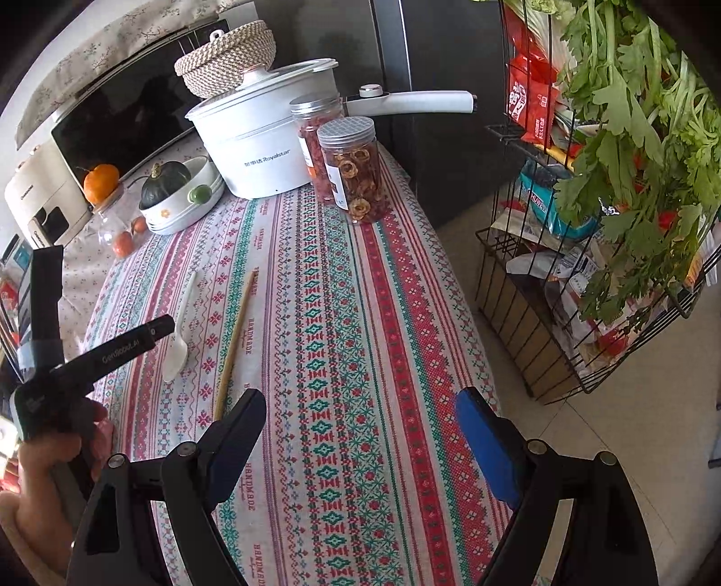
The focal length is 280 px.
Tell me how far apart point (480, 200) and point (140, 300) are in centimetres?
87.2

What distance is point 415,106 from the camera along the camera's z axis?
1.031ft

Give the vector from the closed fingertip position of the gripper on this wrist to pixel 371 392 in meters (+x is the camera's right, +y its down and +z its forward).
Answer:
(0.005, 0.021, 0.077)

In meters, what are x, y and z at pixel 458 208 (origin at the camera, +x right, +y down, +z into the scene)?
(0.263, -0.298, 0.689)

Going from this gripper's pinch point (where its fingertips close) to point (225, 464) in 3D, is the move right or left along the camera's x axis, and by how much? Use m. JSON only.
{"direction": "left", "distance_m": 0.044}

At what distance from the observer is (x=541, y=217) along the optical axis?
249 millimetres

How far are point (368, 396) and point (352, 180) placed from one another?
8.15 inches

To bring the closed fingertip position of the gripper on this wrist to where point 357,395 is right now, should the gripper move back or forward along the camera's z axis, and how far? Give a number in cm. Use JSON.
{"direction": "forward", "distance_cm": 7.8}

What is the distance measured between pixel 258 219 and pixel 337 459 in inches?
12.63

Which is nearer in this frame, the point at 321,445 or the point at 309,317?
the point at 321,445

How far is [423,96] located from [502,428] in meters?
0.426

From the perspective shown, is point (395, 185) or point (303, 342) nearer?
point (303, 342)

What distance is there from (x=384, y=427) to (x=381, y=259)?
0.163 m

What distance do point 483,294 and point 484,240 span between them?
117 mm

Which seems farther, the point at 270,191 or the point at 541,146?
the point at 270,191

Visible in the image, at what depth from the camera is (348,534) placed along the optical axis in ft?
0.480

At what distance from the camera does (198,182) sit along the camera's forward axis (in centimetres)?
34.1

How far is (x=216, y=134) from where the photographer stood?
268 millimetres

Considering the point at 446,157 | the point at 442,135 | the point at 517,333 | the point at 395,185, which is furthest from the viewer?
the point at 446,157

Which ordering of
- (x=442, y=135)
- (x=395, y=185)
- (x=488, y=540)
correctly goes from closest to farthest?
(x=488, y=540) → (x=395, y=185) → (x=442, y=135)

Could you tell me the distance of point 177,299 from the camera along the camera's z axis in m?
0.301

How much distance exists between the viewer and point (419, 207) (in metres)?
0.322

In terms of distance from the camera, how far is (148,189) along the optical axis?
1.047 ft

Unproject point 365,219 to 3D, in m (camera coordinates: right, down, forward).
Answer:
(0.004, -0.113, 0.308)

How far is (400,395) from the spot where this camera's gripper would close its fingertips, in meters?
0.078

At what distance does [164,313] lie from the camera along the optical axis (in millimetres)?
293

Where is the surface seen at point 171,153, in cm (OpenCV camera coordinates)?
(-44.4, -38.0, 44.8)
